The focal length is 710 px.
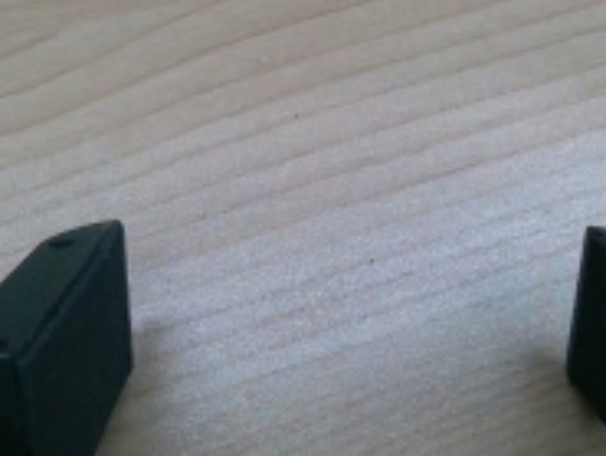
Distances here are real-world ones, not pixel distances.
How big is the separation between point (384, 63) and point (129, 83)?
0.051 m

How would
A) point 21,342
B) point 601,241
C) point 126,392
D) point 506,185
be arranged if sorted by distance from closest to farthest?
point 21,342, point 601,241, point 126,392, point 506,185

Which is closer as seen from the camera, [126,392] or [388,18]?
[126,392]

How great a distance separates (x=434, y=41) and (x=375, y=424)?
3.12 inches

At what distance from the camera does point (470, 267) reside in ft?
0.401

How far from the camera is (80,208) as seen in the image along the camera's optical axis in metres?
0.125

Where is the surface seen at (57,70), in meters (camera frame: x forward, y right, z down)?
(0.139, -0.049, -0.031)

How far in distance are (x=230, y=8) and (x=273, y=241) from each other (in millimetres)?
55

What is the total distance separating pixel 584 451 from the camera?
108 mm

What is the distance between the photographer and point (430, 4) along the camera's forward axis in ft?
0.495

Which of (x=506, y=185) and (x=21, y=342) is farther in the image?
(x=506, y=185)

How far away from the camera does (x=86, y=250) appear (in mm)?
86

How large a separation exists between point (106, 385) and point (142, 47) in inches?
3.10

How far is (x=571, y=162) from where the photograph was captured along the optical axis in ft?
0.436

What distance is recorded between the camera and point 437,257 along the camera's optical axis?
4.84 inches

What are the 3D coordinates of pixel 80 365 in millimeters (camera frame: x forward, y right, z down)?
(78, -25, 15)

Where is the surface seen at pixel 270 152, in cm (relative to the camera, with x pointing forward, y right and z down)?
(13.2, -0.6, -1.4)

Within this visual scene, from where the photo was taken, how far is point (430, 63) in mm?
143

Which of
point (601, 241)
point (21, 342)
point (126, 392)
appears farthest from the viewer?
point (126, 392)

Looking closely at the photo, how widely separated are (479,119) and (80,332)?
8.9cm

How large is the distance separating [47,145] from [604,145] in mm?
104

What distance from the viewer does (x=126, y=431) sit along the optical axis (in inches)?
4.21

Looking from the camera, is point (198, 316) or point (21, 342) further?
point (198, 316)
